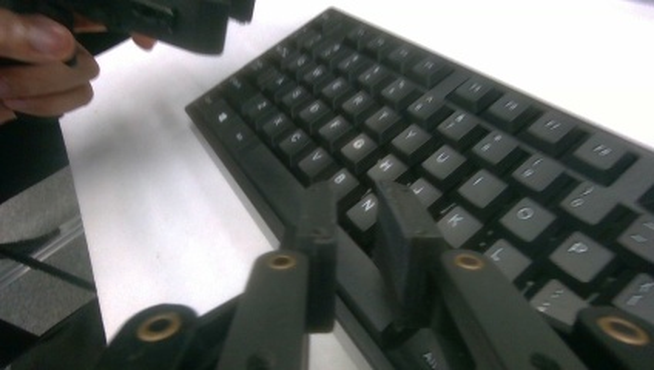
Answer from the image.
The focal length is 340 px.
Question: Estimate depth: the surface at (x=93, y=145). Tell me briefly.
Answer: 246 millimeters or so.

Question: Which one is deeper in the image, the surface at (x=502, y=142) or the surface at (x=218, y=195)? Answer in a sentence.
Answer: That would be the surface at (x=218, y=195).

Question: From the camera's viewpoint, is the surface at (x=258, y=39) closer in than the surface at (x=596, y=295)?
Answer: no

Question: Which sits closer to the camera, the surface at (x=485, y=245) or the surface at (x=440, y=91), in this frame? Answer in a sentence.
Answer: It's the surface at (x=485, y=245).

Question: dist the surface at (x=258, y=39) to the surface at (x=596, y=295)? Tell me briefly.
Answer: Best guess: 271 millimeters.

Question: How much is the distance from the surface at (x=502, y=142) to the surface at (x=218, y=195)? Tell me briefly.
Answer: roughly 144 millimeters

